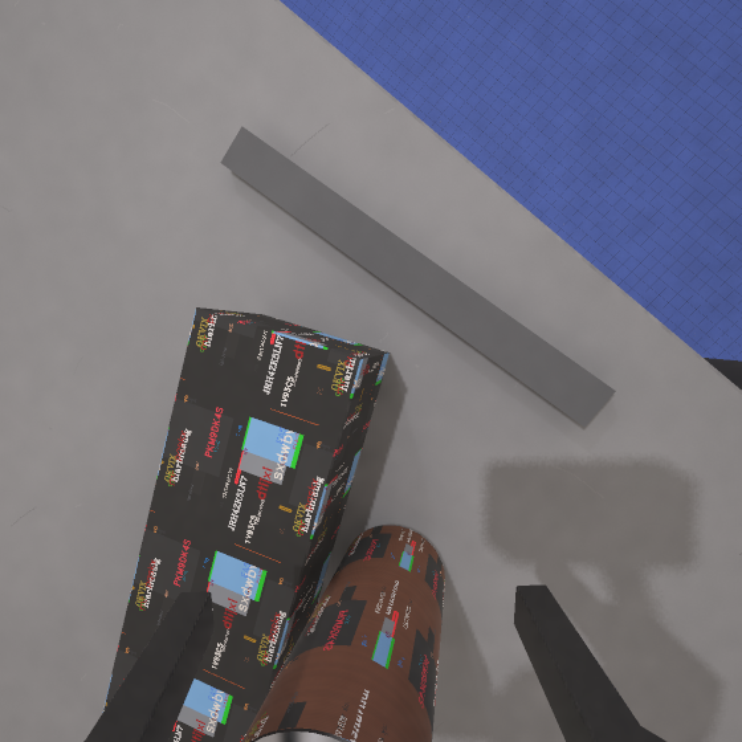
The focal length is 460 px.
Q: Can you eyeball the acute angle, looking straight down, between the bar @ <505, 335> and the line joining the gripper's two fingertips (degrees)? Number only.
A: 37
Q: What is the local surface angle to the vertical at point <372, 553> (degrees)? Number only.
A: 0
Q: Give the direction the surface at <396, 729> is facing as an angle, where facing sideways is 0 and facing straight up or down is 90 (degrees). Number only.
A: 0
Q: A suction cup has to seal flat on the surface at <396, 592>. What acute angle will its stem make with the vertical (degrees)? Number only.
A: 90
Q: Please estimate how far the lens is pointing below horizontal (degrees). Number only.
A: 78
